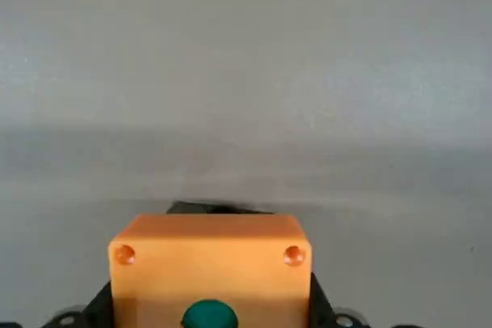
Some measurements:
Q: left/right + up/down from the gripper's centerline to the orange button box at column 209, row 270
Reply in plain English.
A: Needs 0 millimeters to the left and 21 millimeters up to point at the orange button box.
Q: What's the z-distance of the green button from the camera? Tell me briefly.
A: I'd say 120 millimeters.
